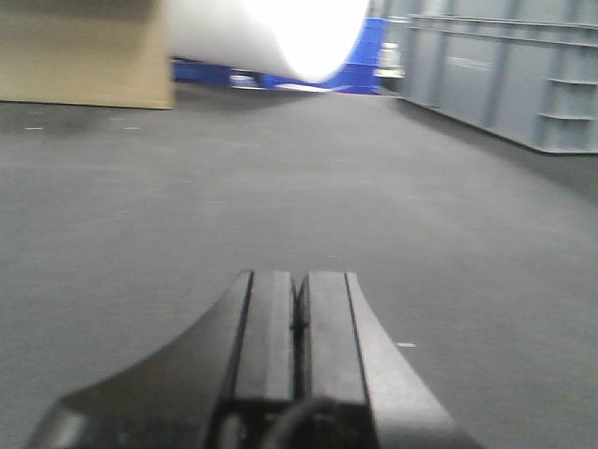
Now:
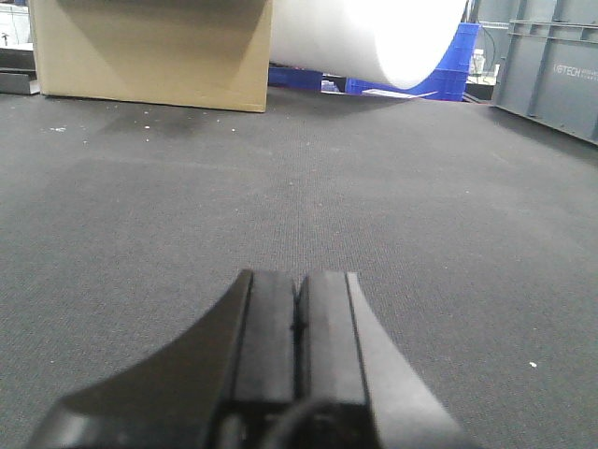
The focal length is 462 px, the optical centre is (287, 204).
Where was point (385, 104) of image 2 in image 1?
[296, 98]
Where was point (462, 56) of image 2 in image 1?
[370, 50]
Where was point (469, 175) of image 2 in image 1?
[369, 165]
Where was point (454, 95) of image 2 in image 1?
[366, 89]
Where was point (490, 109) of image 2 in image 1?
[395, 101]
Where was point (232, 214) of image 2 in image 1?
[119, 217]
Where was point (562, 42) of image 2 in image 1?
[455, 35]
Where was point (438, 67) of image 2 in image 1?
[350, 61]
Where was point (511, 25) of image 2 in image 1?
[410, 19]
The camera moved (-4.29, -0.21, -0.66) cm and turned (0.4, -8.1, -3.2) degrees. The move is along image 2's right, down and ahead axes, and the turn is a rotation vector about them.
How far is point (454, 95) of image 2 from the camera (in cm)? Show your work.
In image 1: (366, 89)
Lens distortion: small
With the camera's turn undone = (366, 89) rotated by (-0.4, 8.1, 3.2) degrees = (442, 95)
Disparity in x = 442 − 454 = -12 px
Pixels from centre = 442 − 287 = 155 px
Depth = (focal length × move right − pixels from centre × move ahead) ÷ disparity = (462 × (-4.29) − 155 × (-0.66)) ÷ (-12) = (-1981.98 − (-102.3)) ÷ (-12) = -1879.68 ÷ (-12) = 156.6 cm
